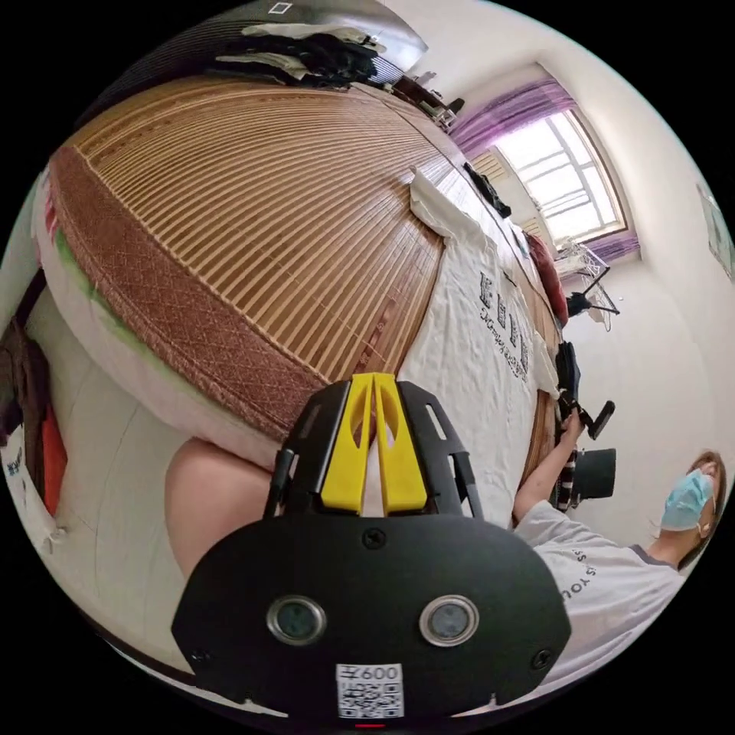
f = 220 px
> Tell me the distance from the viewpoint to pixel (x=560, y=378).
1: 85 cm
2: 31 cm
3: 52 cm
1
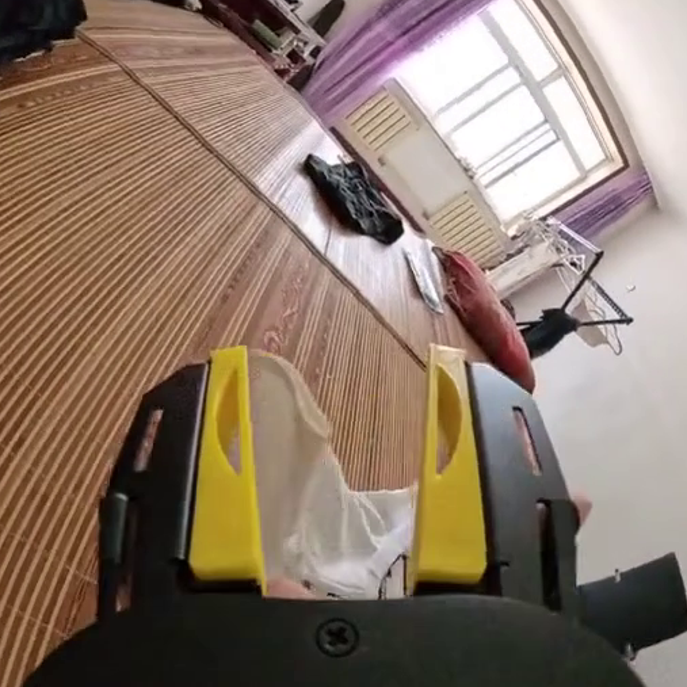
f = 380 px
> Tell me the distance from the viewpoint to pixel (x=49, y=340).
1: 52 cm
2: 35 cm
2
